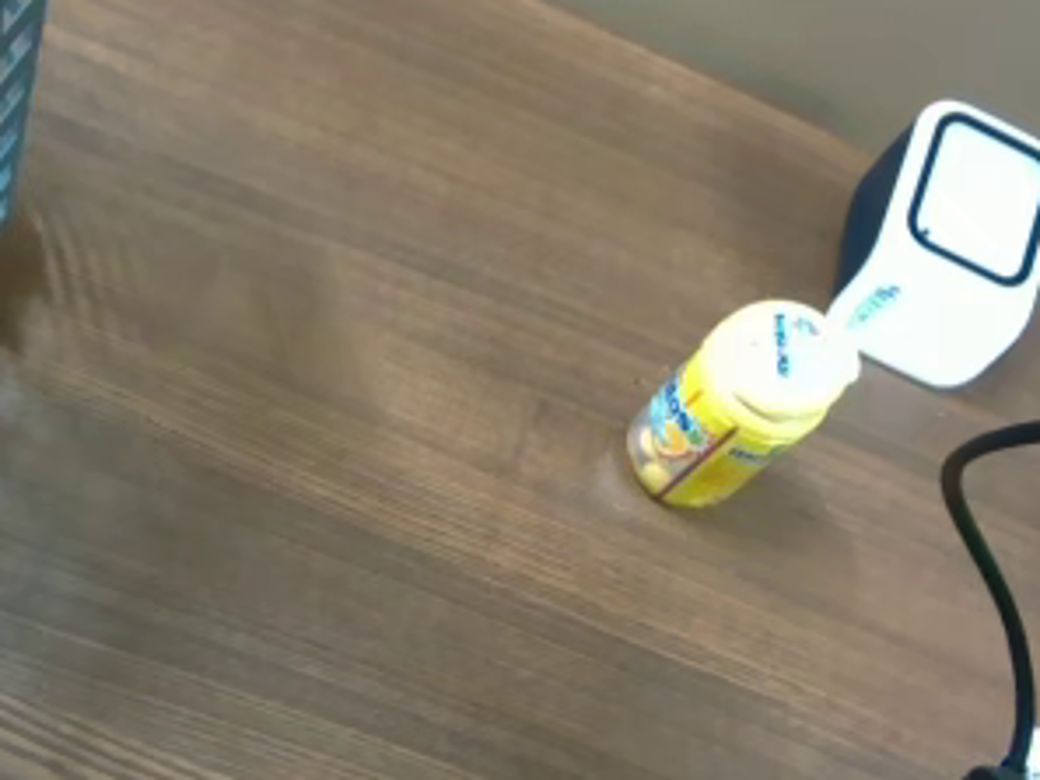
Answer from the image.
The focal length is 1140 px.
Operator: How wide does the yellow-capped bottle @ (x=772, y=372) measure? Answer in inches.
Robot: 2.1 inches
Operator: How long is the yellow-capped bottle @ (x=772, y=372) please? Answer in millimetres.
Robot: 107 millimetres
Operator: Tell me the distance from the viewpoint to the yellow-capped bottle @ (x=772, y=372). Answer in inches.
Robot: 17.8 inches
